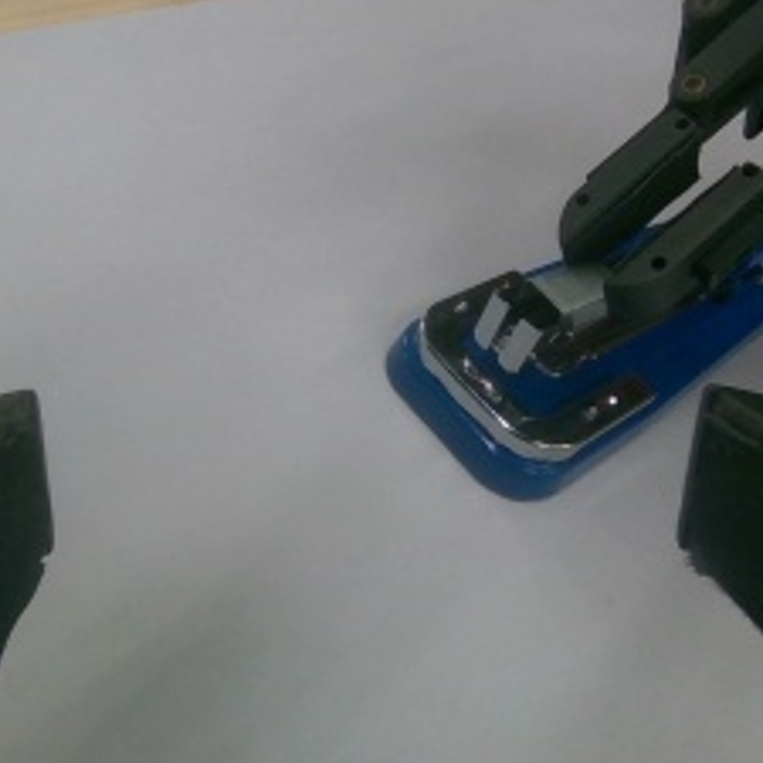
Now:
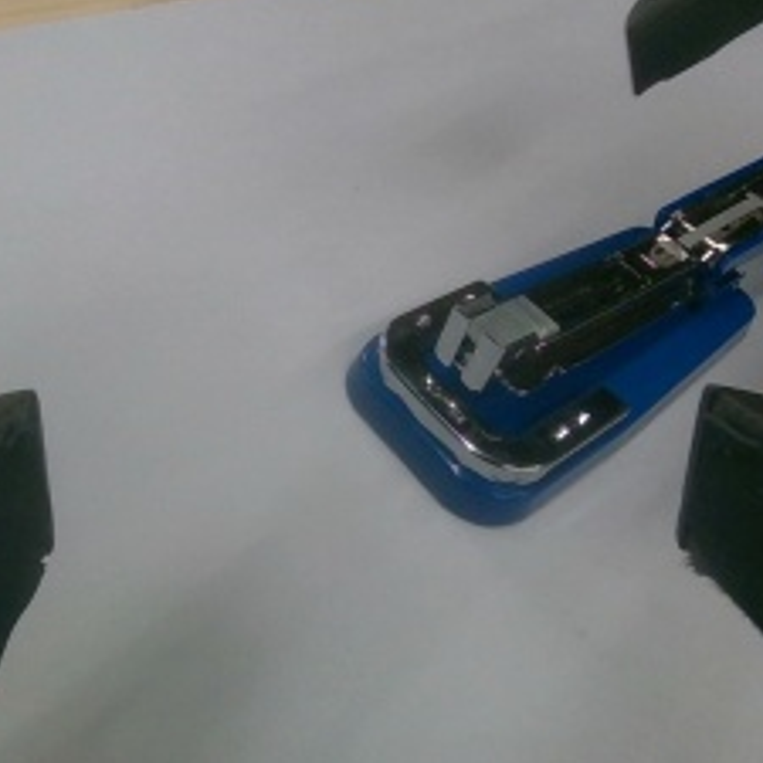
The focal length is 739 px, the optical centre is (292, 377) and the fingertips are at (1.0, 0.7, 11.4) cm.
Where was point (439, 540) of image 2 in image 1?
[469, 517]
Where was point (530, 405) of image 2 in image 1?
[564, 386]
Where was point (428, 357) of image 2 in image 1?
[467, 340]
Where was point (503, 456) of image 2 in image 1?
[537, 434]
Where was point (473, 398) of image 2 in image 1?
[508, 379]
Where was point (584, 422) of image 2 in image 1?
[614, 404]
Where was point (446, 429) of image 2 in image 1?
[482, 408]
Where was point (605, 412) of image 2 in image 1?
[633, 395]
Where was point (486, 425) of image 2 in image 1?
[521, 405]
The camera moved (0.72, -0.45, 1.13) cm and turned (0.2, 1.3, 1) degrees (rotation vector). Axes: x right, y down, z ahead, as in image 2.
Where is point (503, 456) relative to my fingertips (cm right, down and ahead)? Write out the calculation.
Same point in image 1: (537, 434)
Lens distortion: small
With the camera's turn undone = (537, 434) rotated by (-0.2, -1.3, -1) degrees = (520, 432)
Shift in y = 432 - 456 = -24 px
Pixels from centre = 432 - 377 = 55 px
Depth = (focal length * move down - pixels from centre * move ahead) / shift = (739 * (-0.45) - 55 * 1.13) / (-24) = (-332.55 - 62.15) / (-24) = -394.7 / (-24) = 16.4 cm
Right of the camera = (x - centre x) * depth / focal length = (503 - 292) * 16.4 / 739 = 4.7 cm
Down from the camera = (y - centre y) * depth / focal length = (456 - 377) * 16.4 / 739 = 1.8 cm
Offset = (right, down, depth) - fingertips = (4.7, 1.8, 16.4) - (1.0, 0.7, 11.4) = (3.7, 1.1, 5.0) cm
Is that point where the fingertips would close? no
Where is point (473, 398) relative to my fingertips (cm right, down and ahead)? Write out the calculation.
Same point in image 1: (508, 379)
Lens distortion: small
With the camera's turn undone = (508, 379) rotated by (-0.2, -1.3, -1) degrees = (490, 378)
Shift in y = 378 - 398 = -20 px
Pixels from centre = 378 - 377 = 1 px
Depth = (focal length * move down - pixels from centre * move ahead) / shift = (739 * (-0.45) - 1 * 1.13) / (-20) = (-332.55 - 1.13) / (-20) = -333.68 / (-20) = 16.7 cm
Right of the camera = (x - centre x) * depth / focal length = (473 - 292) * 16.7 / 739 = 4.1 cm
Down from the camera = (y - centre y) * depth / focal length = (398 - 377) * 16.7 / 739 = 0.5 cm
Offset = (right, down, depth) - fingertips = (4.1, 0.5, 16.7) - (1.0, 0.7, 11.4) = (3.1, -0.2, 5.3) cm
Is that point where the fingertips would close? no
